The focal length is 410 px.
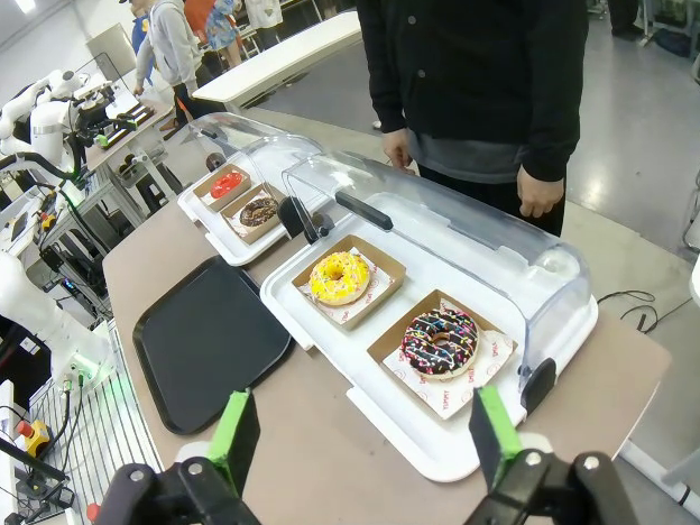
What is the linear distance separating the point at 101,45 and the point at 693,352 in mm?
5737

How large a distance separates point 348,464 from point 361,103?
10.015 ft

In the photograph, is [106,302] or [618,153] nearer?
[618,153]

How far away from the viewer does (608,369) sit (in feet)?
1.315

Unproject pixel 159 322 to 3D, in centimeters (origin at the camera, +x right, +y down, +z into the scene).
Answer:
(-37.9, 11.8, 74.3)

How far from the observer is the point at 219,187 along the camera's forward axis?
3.156ft

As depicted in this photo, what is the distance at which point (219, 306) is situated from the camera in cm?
71.1

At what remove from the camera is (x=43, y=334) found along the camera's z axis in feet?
2.545

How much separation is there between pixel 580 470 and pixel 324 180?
1.707 ft

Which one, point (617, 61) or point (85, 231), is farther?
point (617, 61)

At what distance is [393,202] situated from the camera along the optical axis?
1.616 ft

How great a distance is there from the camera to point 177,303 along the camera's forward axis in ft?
2.506

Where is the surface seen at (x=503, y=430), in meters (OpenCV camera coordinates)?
(0.045, 0.049, 0.107)

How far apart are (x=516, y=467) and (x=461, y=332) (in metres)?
0.387

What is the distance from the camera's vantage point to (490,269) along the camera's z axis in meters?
0.371

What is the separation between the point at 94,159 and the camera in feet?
5.506

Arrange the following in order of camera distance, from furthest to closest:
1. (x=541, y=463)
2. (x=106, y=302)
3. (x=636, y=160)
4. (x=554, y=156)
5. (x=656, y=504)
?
1. (x=106, y=302)
2. (x=636, y=160)
3. (x=656, y=504)
4. (x=554, y=156)
5. (x=541, y=463)

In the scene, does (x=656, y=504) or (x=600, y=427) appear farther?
(x=656, y=504)

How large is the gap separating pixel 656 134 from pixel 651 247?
0.966m

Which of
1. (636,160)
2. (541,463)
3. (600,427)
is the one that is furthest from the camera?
(636,160)

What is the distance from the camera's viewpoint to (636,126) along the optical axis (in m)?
1.838

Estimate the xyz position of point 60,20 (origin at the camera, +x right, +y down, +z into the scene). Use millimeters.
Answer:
(-3543, -3002, 3390)

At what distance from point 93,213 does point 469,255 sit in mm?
2349
